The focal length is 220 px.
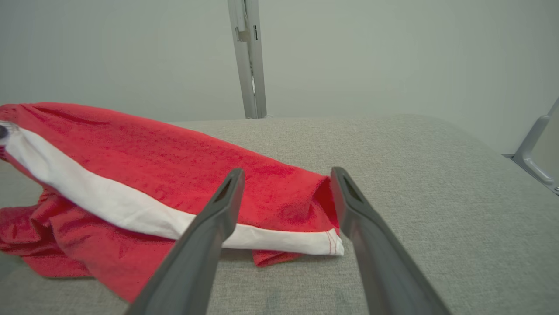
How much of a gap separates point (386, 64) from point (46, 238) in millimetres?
760

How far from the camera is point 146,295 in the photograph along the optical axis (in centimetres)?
5.2

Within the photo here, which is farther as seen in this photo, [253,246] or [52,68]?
[52,68]

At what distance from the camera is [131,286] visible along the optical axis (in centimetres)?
14.5

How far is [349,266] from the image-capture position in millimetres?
174

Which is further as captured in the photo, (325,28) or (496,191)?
(325,28)

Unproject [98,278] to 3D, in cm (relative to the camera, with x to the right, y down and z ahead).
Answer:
(-12.8, 8.6, 14.8)

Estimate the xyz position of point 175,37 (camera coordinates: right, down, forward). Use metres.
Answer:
(-0.290, -0.334, 0.594)

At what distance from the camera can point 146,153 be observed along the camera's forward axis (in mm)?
181

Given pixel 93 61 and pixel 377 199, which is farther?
pixel 93 61

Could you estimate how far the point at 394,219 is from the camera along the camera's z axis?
0.208m

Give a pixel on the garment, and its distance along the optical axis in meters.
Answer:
[305,205], 0.171 meters

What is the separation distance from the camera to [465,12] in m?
0.536

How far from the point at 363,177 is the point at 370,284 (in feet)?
0.681

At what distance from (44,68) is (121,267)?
2.870 ft

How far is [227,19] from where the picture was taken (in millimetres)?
571

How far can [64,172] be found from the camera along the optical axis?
0.152m

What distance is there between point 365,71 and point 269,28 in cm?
30.5
